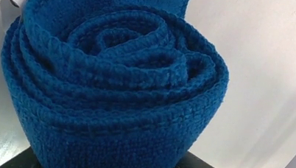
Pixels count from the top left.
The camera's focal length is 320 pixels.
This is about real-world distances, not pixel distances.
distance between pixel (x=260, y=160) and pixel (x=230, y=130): 21.4 centimetres
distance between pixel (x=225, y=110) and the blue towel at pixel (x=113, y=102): 22.5 centimetres
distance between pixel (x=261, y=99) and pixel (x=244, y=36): 12.8 centimetres
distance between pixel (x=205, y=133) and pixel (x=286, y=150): 39.6 centimetres
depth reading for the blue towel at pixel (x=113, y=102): 7.8 centimetres
